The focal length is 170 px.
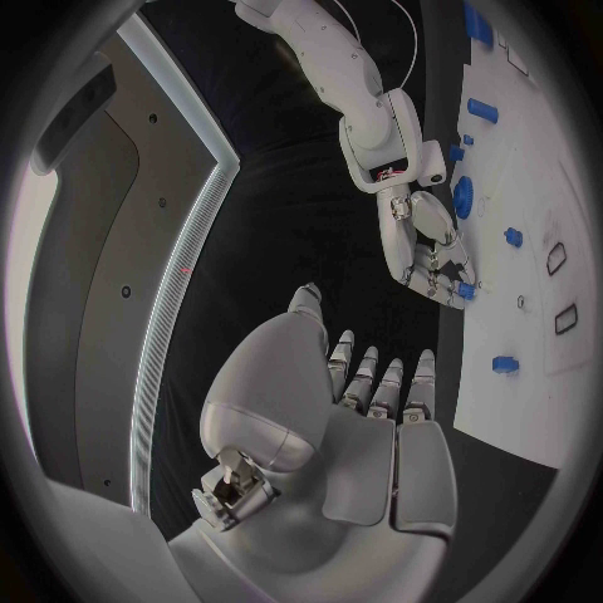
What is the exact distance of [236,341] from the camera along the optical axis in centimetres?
78.0

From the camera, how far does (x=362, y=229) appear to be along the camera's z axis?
2.147 ft

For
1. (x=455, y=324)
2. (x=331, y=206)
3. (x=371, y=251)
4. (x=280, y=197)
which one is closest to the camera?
(x=455, y=324)

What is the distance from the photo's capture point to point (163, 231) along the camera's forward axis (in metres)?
1.024

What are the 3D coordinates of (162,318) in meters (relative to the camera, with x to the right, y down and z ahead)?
(-1.098, 0.099, 1.069)

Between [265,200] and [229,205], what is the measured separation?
0.454 meters

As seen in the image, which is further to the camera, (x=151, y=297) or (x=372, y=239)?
(x=151, y=297)

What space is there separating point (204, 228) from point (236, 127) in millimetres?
770

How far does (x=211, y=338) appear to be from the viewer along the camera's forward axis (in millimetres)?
872

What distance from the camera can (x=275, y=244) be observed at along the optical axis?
850mm

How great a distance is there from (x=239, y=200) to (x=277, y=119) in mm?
567

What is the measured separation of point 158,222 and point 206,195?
466 millimetres

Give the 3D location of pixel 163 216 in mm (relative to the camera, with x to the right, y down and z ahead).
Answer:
(-1072, -525, 994)

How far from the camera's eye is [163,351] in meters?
1.070

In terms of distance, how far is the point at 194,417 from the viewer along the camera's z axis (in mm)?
779

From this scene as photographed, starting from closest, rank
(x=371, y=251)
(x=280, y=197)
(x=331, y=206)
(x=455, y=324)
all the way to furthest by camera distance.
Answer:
(x=455, y=324) → (x=371, y=251) → (x=331, y=206) → (x=280, y=197)

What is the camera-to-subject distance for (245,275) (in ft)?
2.907

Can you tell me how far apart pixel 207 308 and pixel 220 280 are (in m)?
0.159

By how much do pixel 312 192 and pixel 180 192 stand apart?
1089mm

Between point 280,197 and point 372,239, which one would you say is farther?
point 280,197

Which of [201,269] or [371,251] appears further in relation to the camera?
[201,269]

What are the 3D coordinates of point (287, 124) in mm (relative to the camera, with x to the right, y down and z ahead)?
(-122, -1004, 968)

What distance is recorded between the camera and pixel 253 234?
0.965 m
